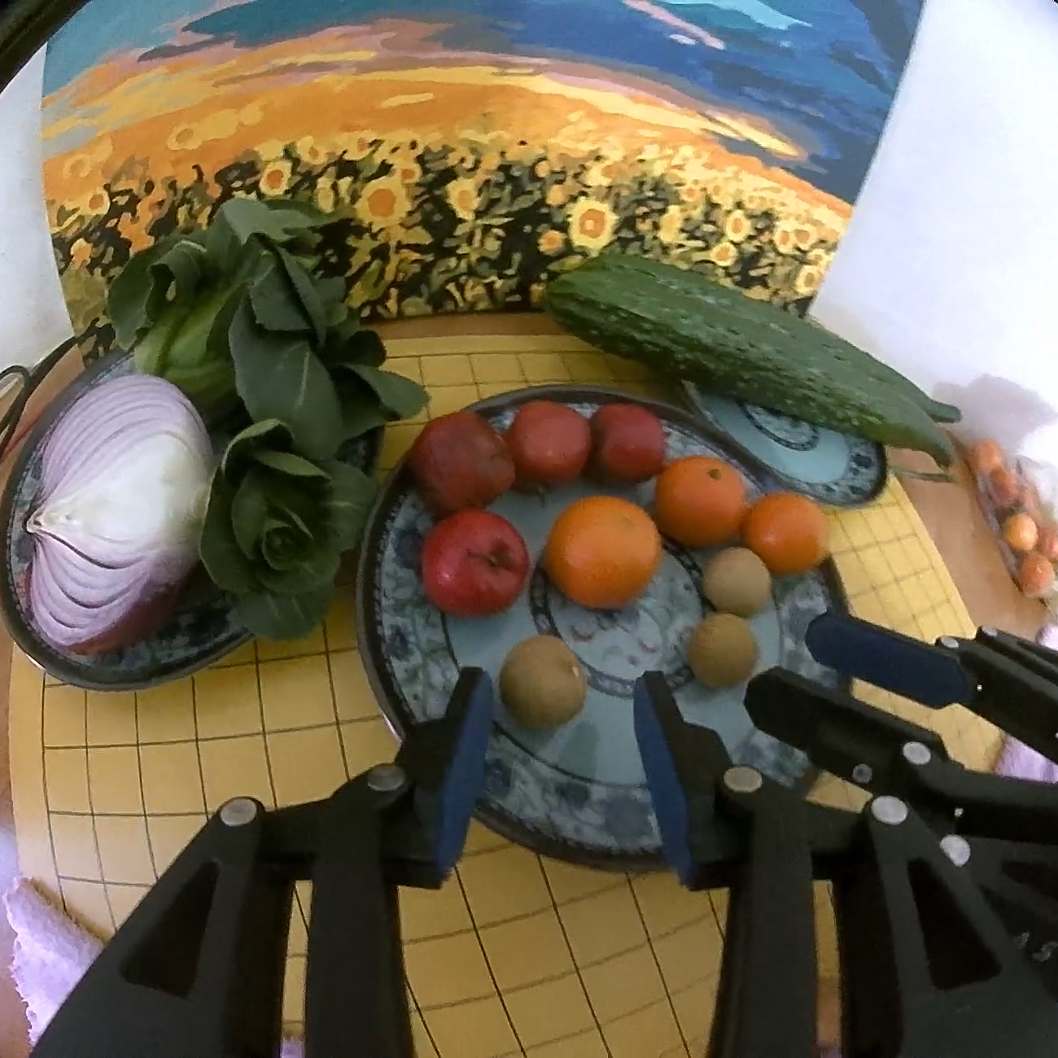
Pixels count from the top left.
**Question:** Which one is closer up, the cucumber @ (667,317) or the large blue patterned plate @ (568,791)?
A: the large blue patterned plate
B: the cucumber
**Answer:** A: the large blue patterned plate

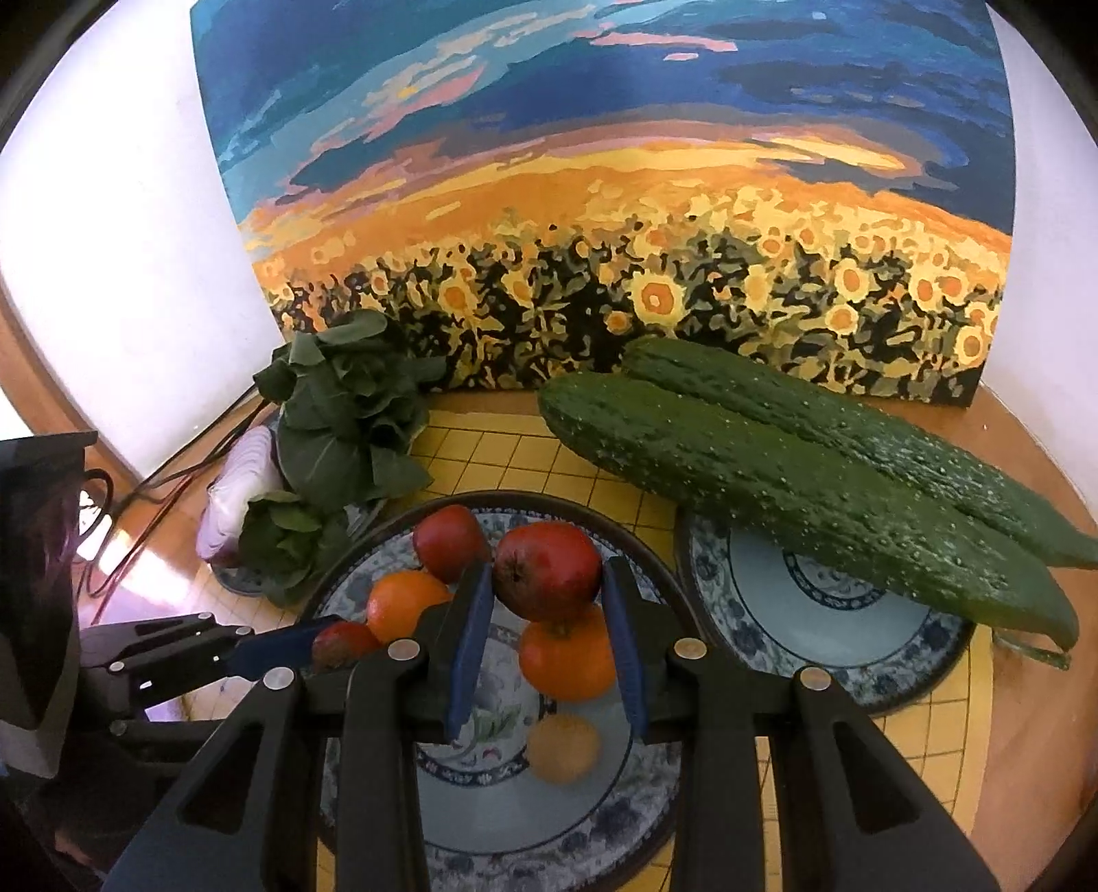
**Question:** Which one is closer up, the red apple @ (547,574) or the blue patterned plate @ (783,611)?
A: the red apple
B: the blue patterned plate
**Answer:** A: the red apple

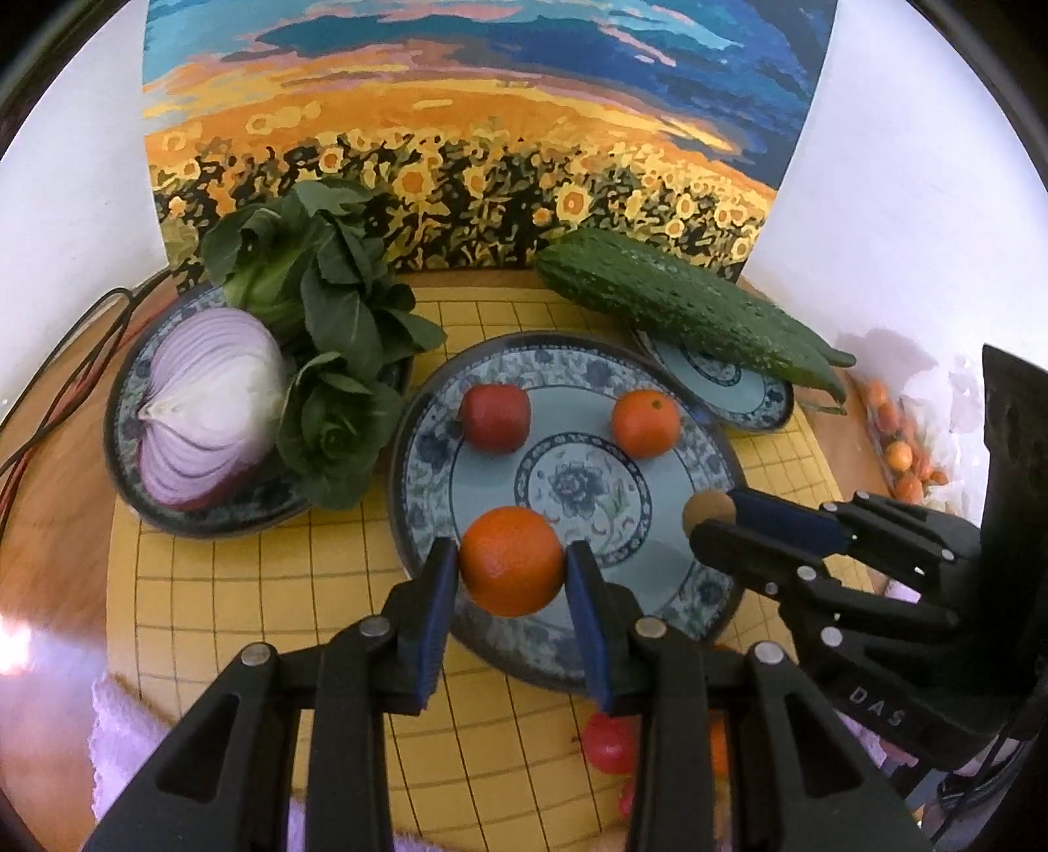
**Question:** Which one is closer up, the large orange @ (511,557) or the red fruit @ (492,412)?
A: the large orange
B: the red fruit
**Answer:** A: the large orange

